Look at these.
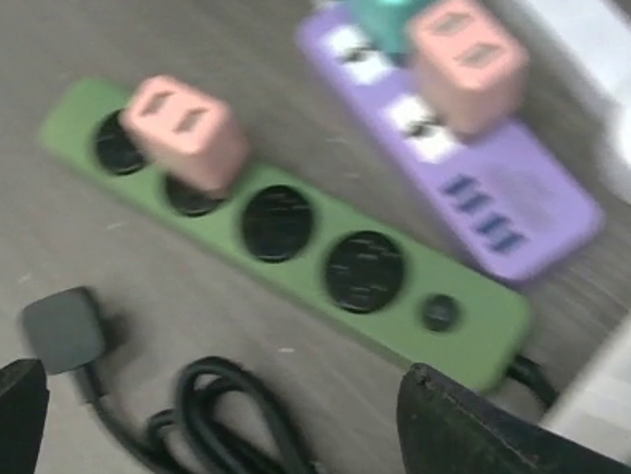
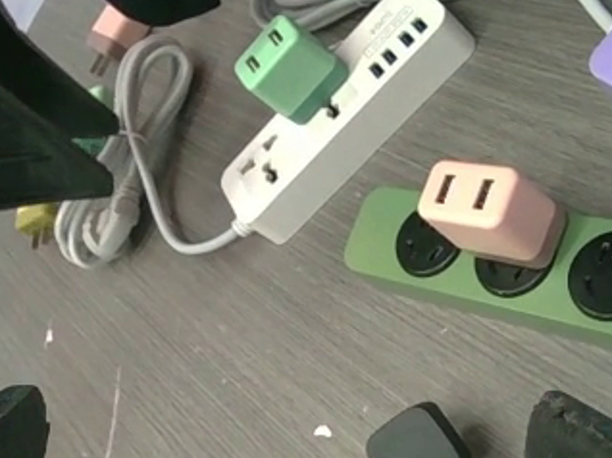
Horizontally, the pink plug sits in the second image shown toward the right.
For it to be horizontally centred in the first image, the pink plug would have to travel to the right.
